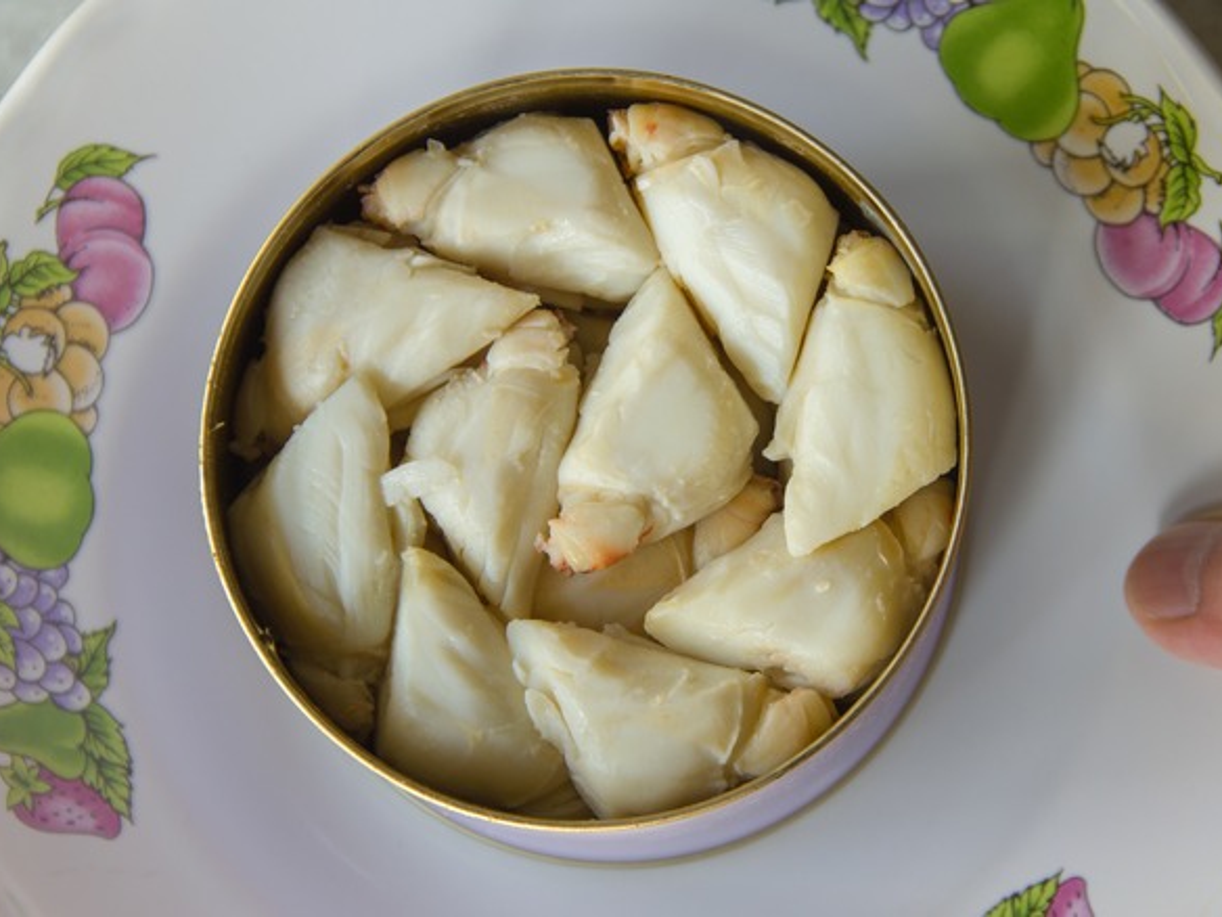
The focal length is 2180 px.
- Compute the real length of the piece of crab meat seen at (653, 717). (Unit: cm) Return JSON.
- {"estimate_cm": 3.3}
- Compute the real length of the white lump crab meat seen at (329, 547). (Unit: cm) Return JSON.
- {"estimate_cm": 3.7}
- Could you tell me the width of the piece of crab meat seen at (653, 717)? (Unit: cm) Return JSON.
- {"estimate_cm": 2.0}
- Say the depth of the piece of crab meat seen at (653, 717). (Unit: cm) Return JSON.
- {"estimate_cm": 24.6}
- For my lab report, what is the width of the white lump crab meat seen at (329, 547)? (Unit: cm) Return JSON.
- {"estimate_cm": 2.2}
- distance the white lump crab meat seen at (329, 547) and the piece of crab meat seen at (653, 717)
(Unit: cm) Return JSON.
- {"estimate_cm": 4.3}
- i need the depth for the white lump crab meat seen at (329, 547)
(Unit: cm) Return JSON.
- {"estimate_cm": 25.2}
